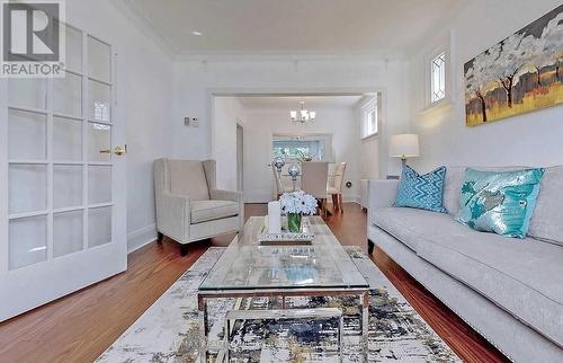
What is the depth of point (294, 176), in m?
2.672
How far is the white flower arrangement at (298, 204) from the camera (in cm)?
199.9
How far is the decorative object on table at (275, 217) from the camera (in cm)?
200.2
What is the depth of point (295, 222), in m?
2.027
